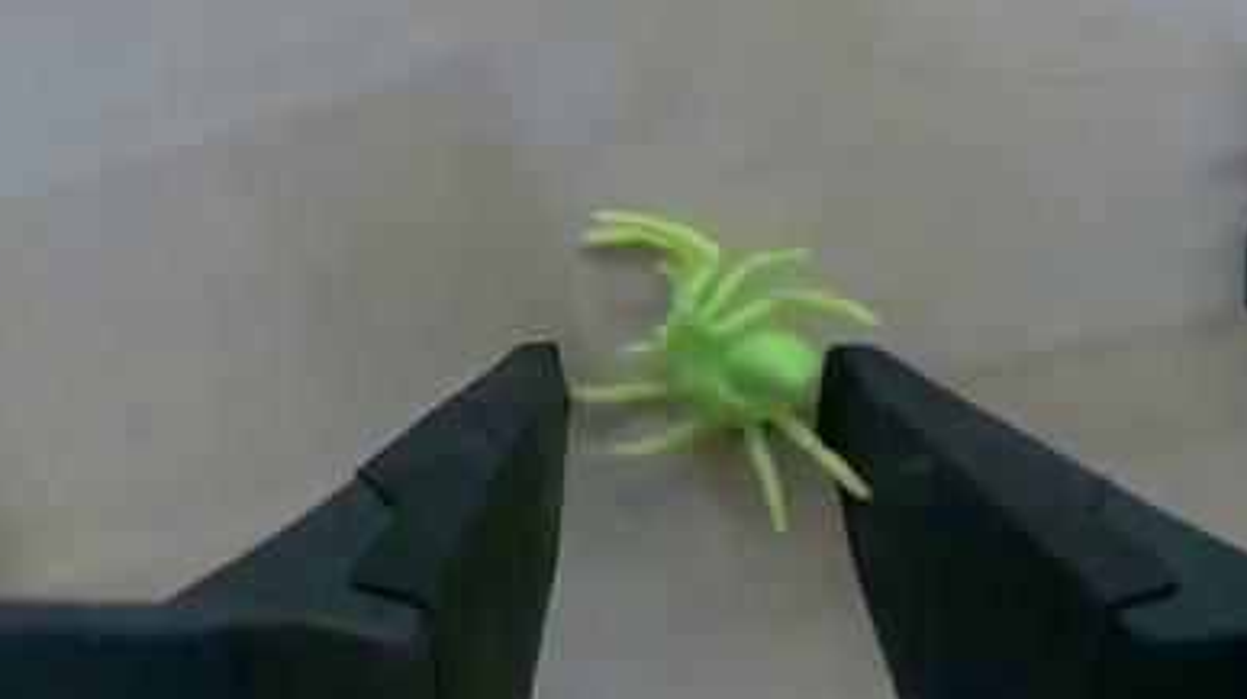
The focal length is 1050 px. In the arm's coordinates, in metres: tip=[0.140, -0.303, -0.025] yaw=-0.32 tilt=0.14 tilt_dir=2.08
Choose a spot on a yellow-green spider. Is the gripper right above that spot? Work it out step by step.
Yellow-green spider: at (739, 365)
Going straight down, the gripper lands at: (718, 399)
Offset right in the image ≈ 0.002 m
Offset up in the image ≈ 0.009 m
Image right, in the arm's axes = (cos(yaw), sin(yaw)) = (cos(-0.32), sin(-0.32)) = (0.949, -0.315)
Image up, in the arm's axes = (-sin(yaw), cos(yaw)) = (0.315, 0.949)
Move = offset right × image right + offset up × image up = 0.002 × (0.949, -0.315) + 0.009 × (0.315, 0.949) = (0.005, 0.008) m
Goal = tip + move = (0.140, -0.303) + (0.005, 0.008) = (0.145, -0.295) m
Distance to move = √(0.005² + 0.008²) = 0.009 m
Lined up (within 0.02 m)? 0.009 < 0.02, so yes
